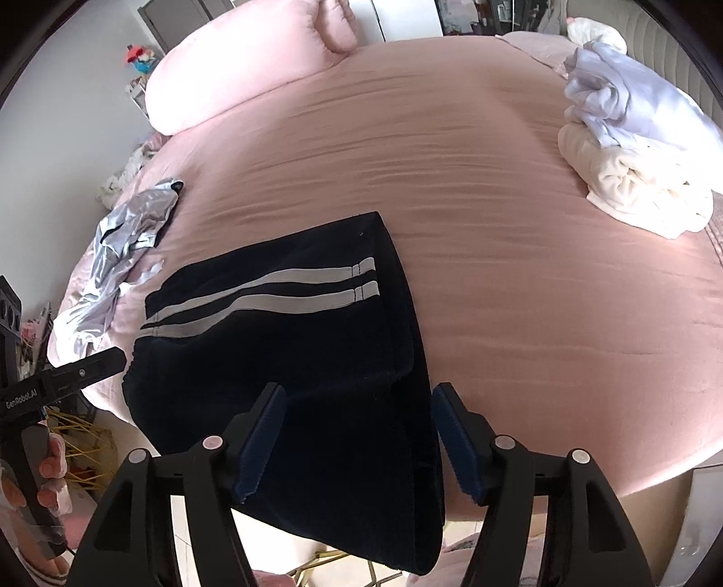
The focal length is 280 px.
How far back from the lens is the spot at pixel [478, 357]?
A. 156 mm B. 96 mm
A.
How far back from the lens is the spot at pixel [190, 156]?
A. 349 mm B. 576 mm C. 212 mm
B.
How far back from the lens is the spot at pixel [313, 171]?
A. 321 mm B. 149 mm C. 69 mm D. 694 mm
A.
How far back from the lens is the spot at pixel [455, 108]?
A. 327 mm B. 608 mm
A.
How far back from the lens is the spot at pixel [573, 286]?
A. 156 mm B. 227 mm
A.
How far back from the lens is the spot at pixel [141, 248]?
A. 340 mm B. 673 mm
A.
